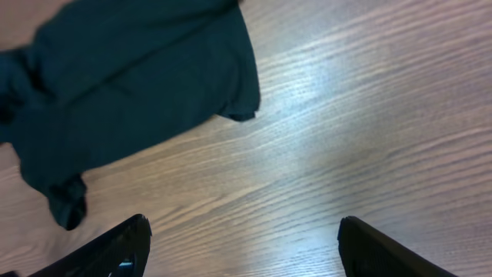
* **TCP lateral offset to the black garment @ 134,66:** 0.175 m to the left
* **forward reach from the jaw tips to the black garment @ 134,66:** 0.329 m
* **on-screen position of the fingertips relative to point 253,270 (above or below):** above
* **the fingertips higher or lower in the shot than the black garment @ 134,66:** lower
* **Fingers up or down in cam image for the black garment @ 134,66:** up
